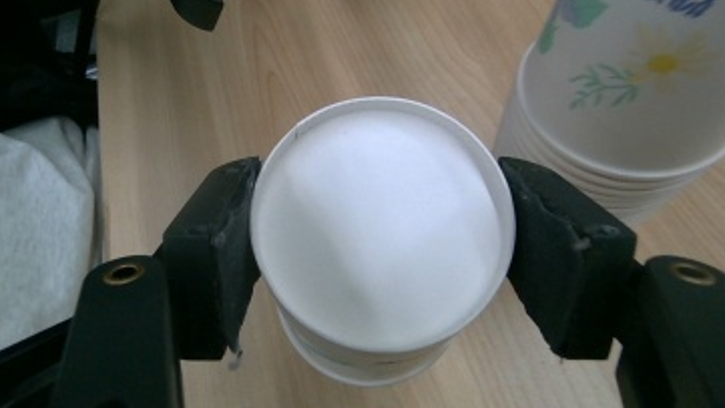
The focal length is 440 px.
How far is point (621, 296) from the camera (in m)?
0.070
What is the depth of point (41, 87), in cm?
31.8
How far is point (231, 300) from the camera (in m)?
0.075
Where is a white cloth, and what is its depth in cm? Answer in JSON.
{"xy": [11, 181], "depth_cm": 26.2}
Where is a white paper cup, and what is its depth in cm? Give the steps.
Location: (382, 230)
Edges: (268, 282), (506, 186)
Span in the image = sqrt((506 - 268)^2 + (282 - 186)^2) = 257 px
Actual span: about 4.9 cm
Depth = focal length * actual span / span in the image = 440 * 4.9 / 257 = 8.4 cm
